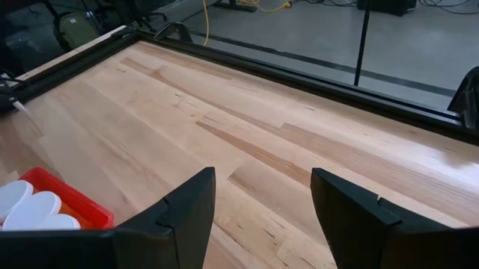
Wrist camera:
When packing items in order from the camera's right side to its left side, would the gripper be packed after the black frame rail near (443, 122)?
yes
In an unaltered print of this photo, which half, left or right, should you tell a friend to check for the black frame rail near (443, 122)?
right
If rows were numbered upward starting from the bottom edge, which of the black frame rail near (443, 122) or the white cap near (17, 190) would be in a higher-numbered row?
the black frame rail
